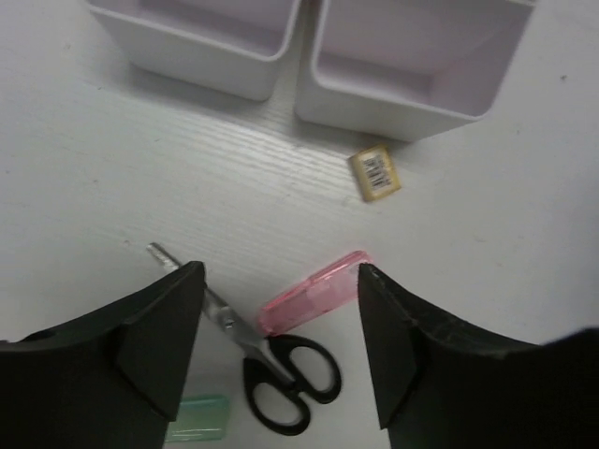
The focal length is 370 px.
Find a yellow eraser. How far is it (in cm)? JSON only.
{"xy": [372, 166], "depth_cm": 23.7}
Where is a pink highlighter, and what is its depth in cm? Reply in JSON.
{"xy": [331, 287], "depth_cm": 23.8}
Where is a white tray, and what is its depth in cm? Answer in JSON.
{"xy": [226, 46], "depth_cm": 16.6}
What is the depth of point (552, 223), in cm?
27.1
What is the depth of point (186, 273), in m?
0.125
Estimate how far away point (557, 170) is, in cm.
26.9
